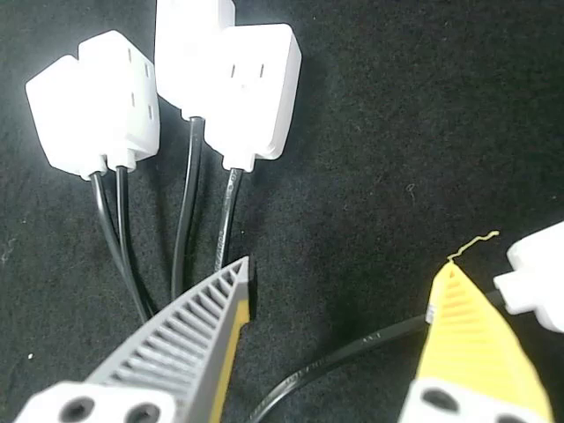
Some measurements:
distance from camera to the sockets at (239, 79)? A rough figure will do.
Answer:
Approx. 16 cm
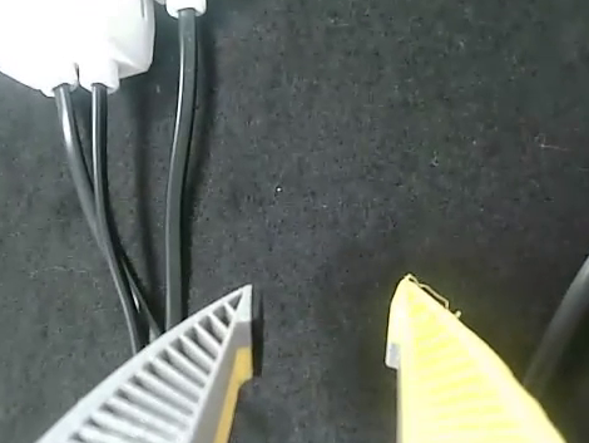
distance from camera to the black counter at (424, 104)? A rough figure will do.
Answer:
Approx. 15 cm
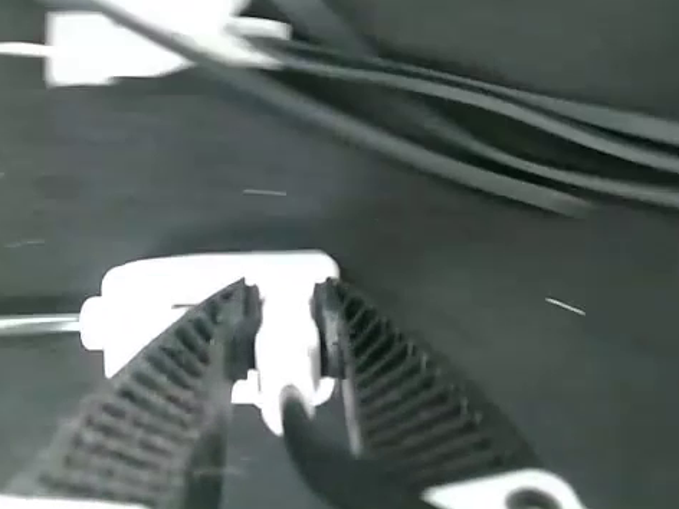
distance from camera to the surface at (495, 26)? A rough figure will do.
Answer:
Approx. 13 cm
